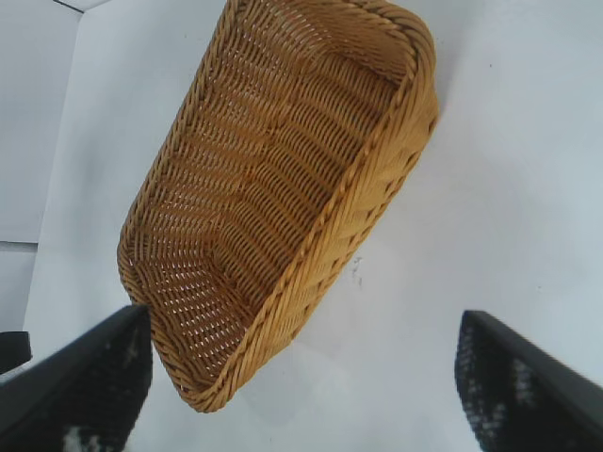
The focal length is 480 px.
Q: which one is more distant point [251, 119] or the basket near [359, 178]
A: Point [251, 119]
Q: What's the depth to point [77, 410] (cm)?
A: 8.5 cm
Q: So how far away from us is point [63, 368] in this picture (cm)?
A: 8.6 cm
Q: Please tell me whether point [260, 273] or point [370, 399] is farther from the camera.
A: Point [260, 273]
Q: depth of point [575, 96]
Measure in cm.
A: 28.0 cm
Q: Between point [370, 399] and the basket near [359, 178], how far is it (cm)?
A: 17.3 cm
